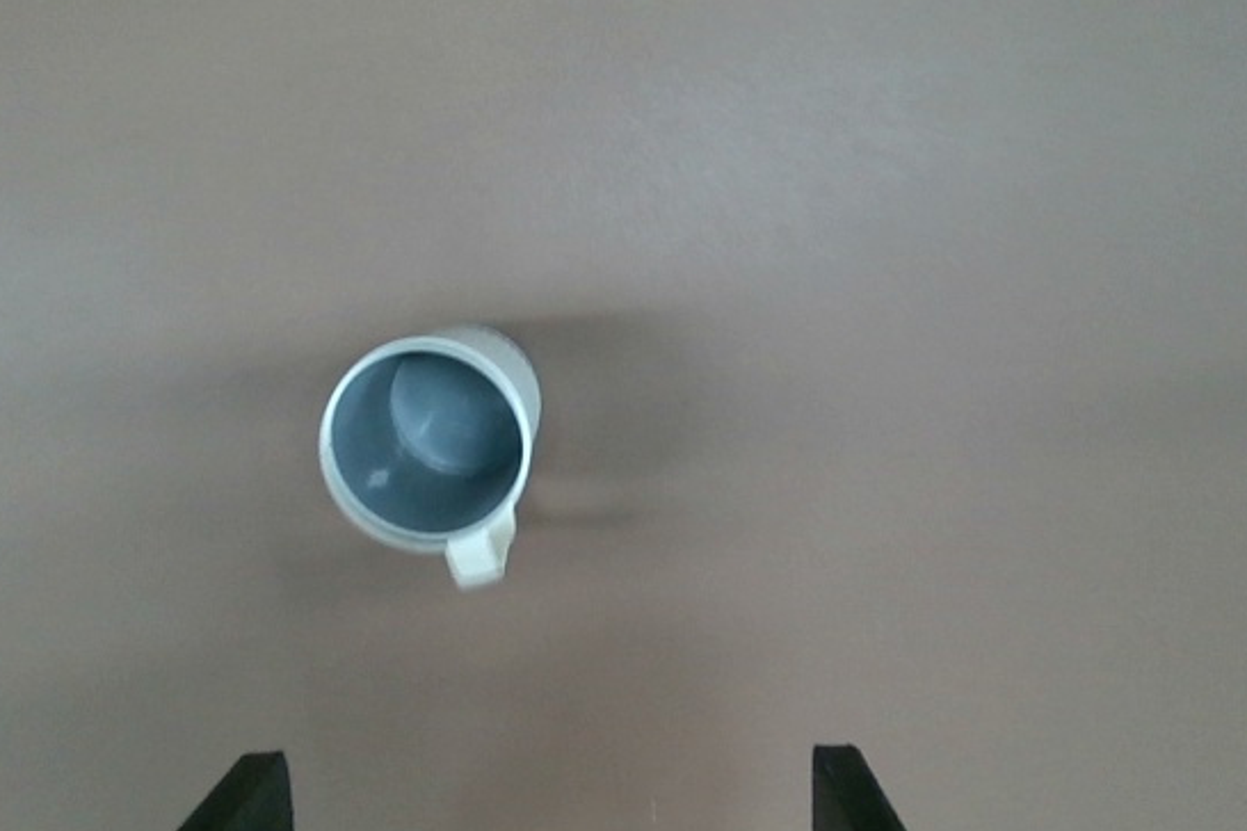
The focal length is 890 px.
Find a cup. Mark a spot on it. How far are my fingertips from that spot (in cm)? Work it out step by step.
Where the fingertips would meet: pixel (552, 763), depth ≈ 16.4 cm
Cup: pixel (430, 425), depth ≈ 43.8 cm
Forward = object depth - fingertip depth = 43.8 - 16.4 = 27.4 cm
Right of the fingertips ≈ -7.8 cm
Down from the fingertips ≈ -6.8 cm
Distance = √(forward² + right² + down²) = √(27.4² + (-7.8)² + (-6.8)²) = 29.3 cm
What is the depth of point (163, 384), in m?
0.440
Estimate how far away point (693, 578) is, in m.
0.458
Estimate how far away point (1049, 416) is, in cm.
43.7
